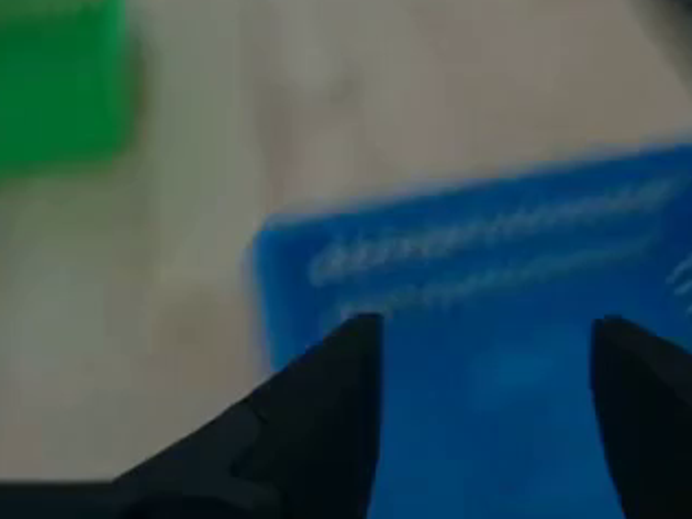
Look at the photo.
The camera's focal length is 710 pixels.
**How much farther from the camera is the point at x=501, y=53 than the point at x=277, y=243?
[A] 4.5 inches
[B] 8.7 inches**
[A] 4.5 inches

**How much farther from the camera is the point at x=330, y=82 than the point at x=572, y=170?
[A] 6.3 inches
[B] 2.5 inches
[C] 4.0 inches
[D] 1.6 inches**
[C] 4.0 inches

**How much farther from the camera is the point at x=269, y=1 than the point at x=330, y=363?
[A] 9.9 inches
[B] 6.4 inches**
[A] 9.9 inches

**What's the spatial distance between the point at x=548, y=71 and the point at x=572, y=170?
[A] 8.4 inches
[B] 27.9 inches
[C] 15.3 inches
[D] 4.6 inches**
[D] 4.6 inches

**5.7 inches: is the point at x=548, y=71 farther than that from the camera?
[A] No
[B] Yes**
[B] Yes

**Report the point-to-point distance between the point at x=501, y=53 and the point at x=330, y=82.
[A] 4.5 inches
[B] 3.1 inches**
[B] 3.1 inches

